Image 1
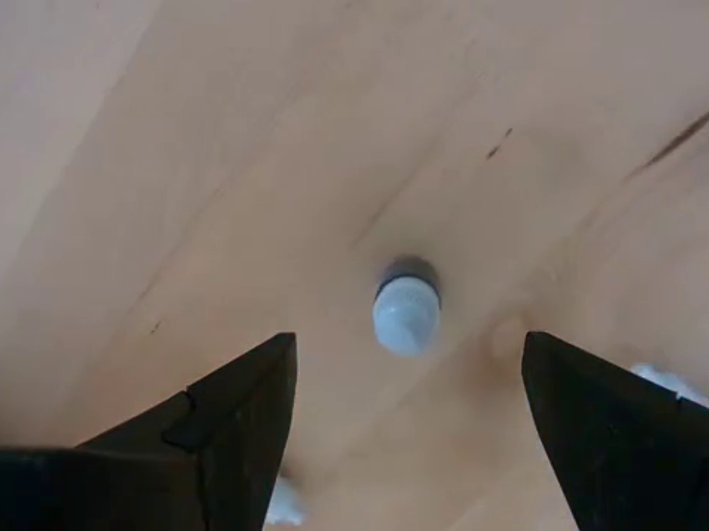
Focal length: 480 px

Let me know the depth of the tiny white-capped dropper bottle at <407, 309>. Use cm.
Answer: approx. 12.3 centimeters
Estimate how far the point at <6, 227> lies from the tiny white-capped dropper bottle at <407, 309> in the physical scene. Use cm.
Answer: approx. 14.6 centimeters
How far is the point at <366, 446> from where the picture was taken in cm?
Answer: approx. 17.2 centimeters
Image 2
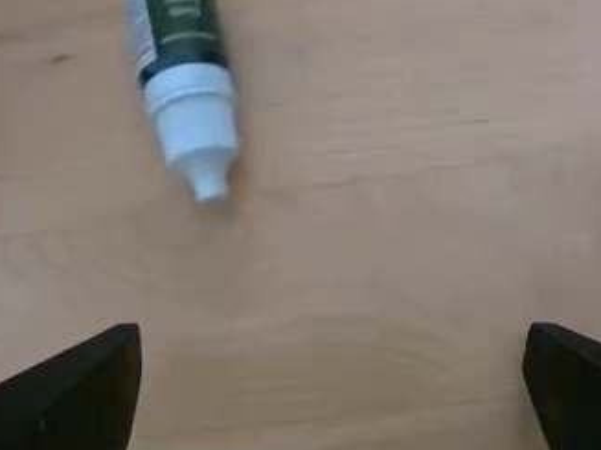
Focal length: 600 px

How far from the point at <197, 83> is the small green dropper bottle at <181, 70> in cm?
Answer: approx. 0.4 centimeters
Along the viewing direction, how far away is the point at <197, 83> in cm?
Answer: approx. 11.6 centimeters
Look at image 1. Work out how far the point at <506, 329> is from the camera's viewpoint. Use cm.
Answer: approx. 15.4 centimeters
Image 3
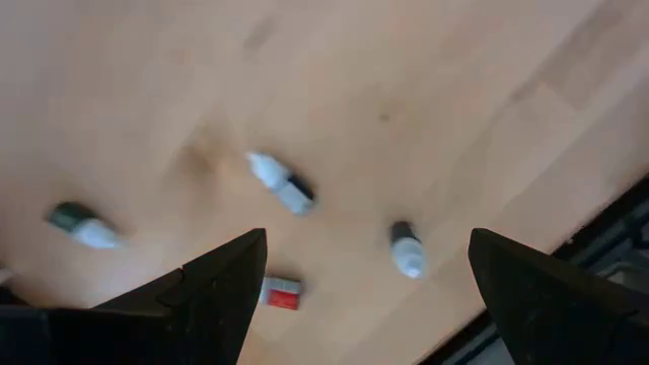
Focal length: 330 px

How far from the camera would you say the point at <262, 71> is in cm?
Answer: approx. 19.7 centimeters
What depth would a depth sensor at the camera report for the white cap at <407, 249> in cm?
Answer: approx. 19.6 centimeters
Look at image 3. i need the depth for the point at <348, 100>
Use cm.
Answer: approx. 19.8 centimeters
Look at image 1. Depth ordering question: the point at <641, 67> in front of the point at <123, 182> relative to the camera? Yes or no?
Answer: yes
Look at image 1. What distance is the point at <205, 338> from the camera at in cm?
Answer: approx. 16.9 centimeters
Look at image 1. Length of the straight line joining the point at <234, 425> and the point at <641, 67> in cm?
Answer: approx. 13.8 centimeters
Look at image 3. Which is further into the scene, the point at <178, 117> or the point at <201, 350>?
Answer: the point at <178, 117>
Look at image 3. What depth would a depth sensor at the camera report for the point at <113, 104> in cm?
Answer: approx. 21.2 centimeters
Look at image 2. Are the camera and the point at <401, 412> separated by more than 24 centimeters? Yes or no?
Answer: no
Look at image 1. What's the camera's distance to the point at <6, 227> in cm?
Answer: approx. 16.8 centimeters
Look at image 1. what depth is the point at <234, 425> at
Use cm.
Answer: approx. 6.6 centimeters
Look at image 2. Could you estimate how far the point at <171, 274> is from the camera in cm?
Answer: approx. 12.5 centimeters
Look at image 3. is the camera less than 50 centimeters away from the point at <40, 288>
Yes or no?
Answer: yes
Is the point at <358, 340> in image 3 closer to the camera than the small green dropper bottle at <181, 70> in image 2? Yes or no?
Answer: no
